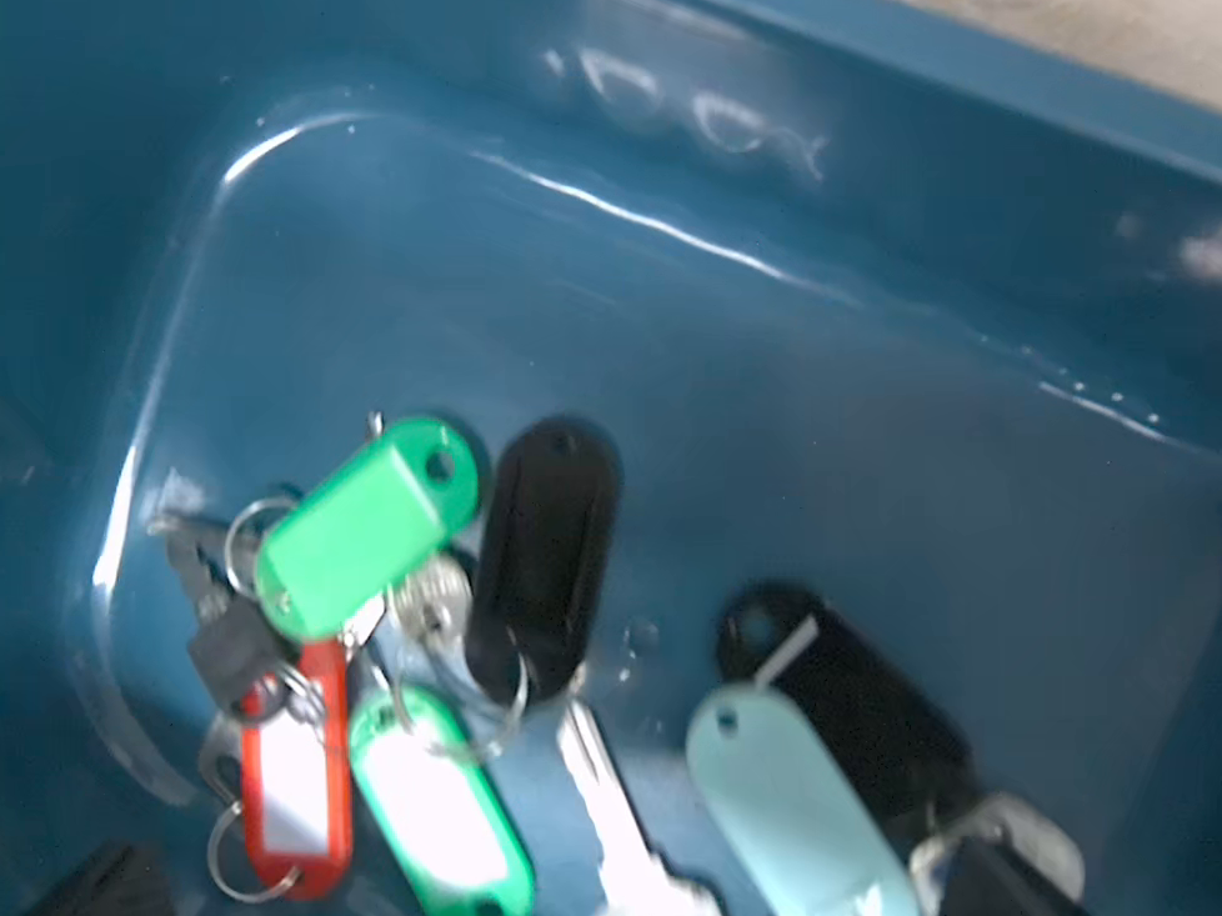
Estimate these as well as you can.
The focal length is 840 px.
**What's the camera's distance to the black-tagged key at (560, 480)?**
I'd estimate 16.7 centimetres.

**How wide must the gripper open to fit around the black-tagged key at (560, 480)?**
Close to 2.4 centimetres.

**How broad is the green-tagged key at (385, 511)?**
Looks like 2.4 centimetres.

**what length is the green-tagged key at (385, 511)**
5.2 centimetres.

